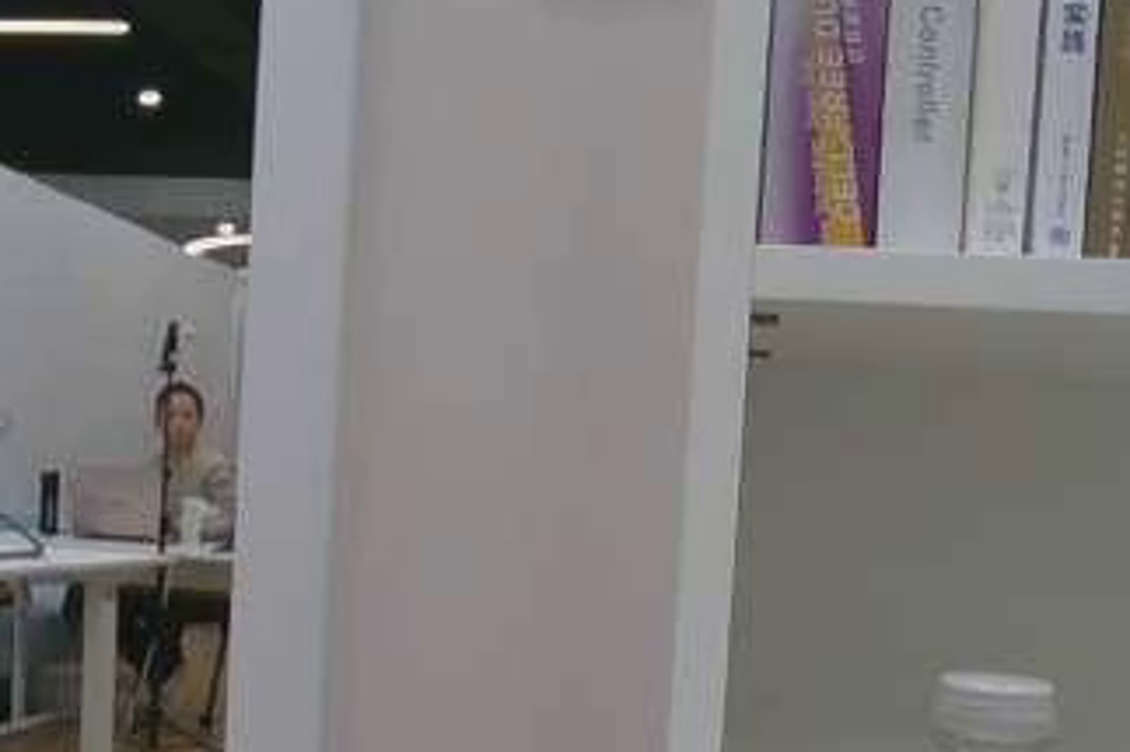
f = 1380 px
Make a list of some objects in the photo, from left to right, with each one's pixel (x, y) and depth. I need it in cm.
- laptop: [103, 501], 452.2 cm
- black tripod: [145, 701], 464.3 cm

